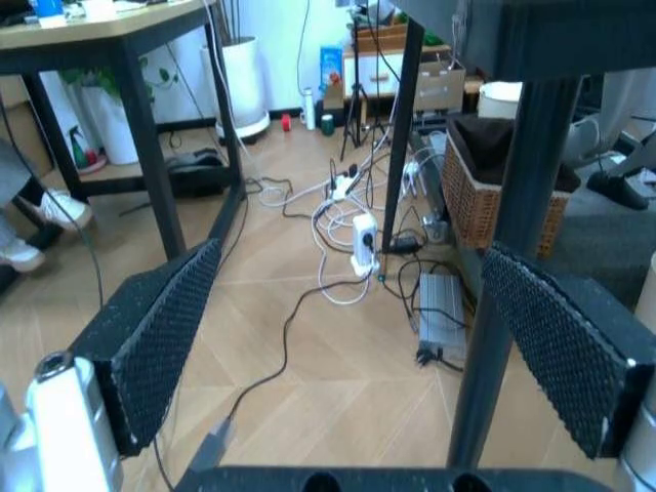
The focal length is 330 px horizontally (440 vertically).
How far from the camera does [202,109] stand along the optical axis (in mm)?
2581

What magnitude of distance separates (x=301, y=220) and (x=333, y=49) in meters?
1.171

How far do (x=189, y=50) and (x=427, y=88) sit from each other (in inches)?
67.71

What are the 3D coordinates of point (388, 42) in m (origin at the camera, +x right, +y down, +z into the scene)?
(0.400, -1.002, 2.155)

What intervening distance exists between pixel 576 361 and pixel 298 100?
8.863 feet

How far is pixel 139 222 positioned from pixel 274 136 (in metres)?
1.053

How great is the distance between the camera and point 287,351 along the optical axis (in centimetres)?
105.6

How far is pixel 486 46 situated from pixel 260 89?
7.388 ft

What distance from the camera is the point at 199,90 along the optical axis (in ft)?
8.298

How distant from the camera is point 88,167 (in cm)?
221.5

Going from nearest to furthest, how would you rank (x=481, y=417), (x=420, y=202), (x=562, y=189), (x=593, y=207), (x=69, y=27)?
1. (x=481, y=417)
2. (x=69, y=27)
3. (x=562, y=189)
4. (x=593, y=207)
5. (x=420, y=202)

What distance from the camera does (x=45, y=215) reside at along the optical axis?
4.630 feet

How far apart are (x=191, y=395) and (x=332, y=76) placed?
1893 mm

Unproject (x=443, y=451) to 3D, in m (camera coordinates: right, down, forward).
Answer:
(0.284, 0.375, 0.813)

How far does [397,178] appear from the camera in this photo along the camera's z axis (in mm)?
1030

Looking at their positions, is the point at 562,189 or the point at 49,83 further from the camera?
the point at 49,83

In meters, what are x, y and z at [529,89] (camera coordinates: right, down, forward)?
(0.188, -0.110, 0.307)

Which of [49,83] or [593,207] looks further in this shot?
[49,83]

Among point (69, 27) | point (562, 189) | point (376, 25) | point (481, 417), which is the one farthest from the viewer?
point (376, 25)

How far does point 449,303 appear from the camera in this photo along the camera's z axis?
107.2cm

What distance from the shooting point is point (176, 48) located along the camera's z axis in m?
2.414

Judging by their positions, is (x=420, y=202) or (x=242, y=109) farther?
(x=242, y=109)

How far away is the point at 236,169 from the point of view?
1706 mm
